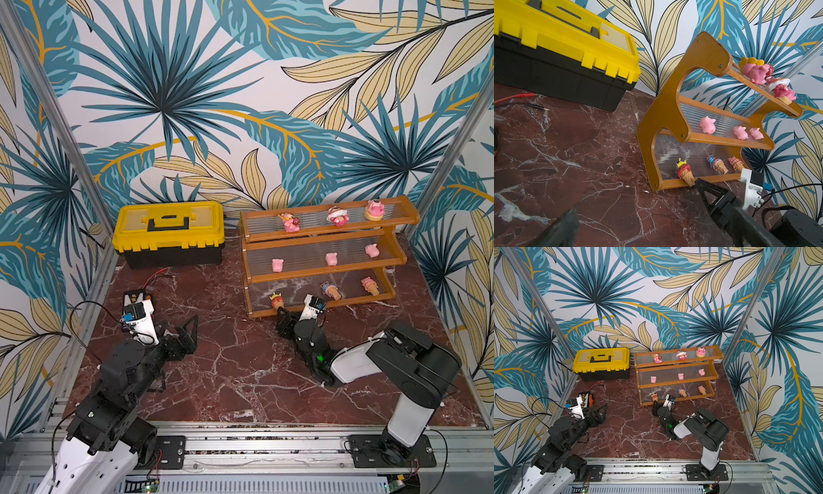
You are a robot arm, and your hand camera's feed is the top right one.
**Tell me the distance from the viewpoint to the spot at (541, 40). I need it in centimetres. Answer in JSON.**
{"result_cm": 28.7}

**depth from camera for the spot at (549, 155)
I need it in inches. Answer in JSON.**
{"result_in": 12.2}

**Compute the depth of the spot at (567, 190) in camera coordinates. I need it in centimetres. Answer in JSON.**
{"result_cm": 28.9}

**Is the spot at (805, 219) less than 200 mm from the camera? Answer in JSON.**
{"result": false}

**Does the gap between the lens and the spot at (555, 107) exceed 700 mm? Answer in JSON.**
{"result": false}

